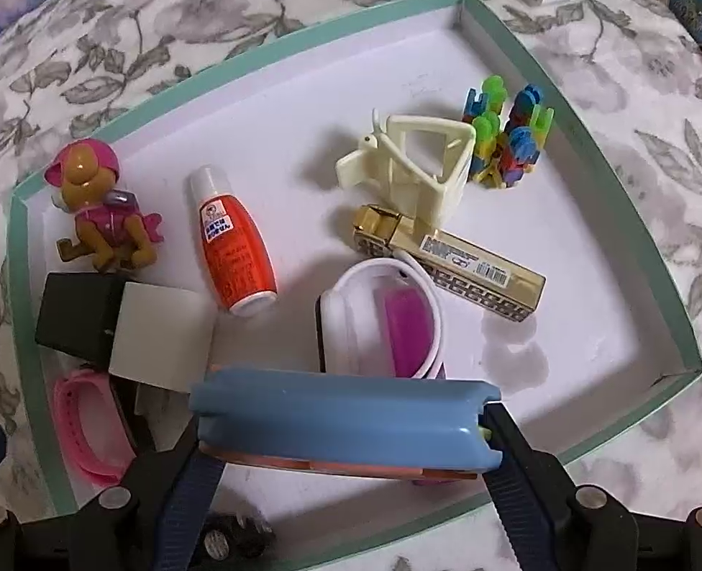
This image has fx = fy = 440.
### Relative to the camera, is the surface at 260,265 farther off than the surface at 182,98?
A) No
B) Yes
A

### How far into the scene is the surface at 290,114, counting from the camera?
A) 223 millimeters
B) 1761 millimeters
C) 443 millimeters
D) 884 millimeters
A

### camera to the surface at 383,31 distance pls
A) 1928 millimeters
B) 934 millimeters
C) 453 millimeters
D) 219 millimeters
D

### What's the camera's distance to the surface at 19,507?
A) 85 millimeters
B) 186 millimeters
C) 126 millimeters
B

